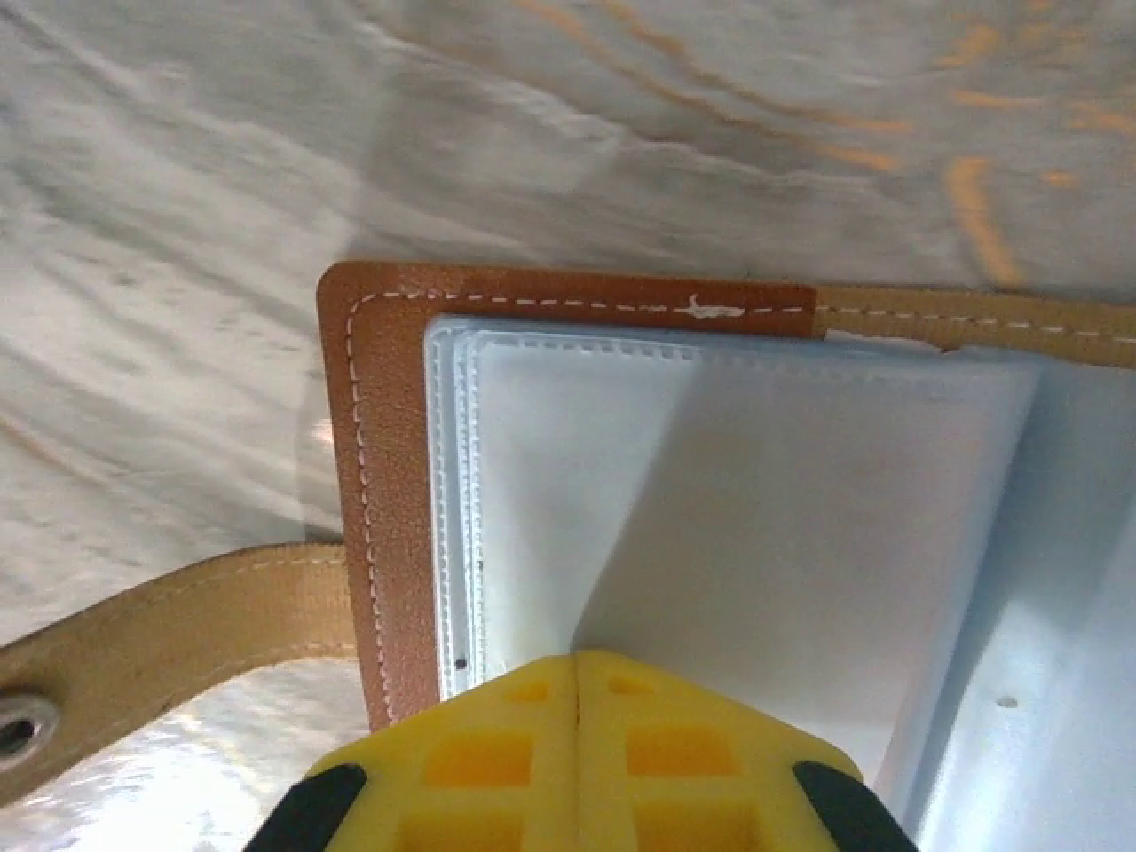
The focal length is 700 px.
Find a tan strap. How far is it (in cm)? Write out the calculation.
Position in the image: (135, 655)
Edge pixels: (133, 588), (182, 702)
Size in the image = √((182 - 133)² + (702 - 588)²) = 124 px
Actual size ≈ 1.8 cm
Distance from the camera = focal length · actual size / size in the image = 700 · 1.8 / 124 = 10.2 cm
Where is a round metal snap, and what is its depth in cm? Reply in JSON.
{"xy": [29, 717], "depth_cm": 8.5}
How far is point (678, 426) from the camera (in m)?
0.08
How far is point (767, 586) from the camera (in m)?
0.09
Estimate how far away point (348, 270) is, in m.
0.08
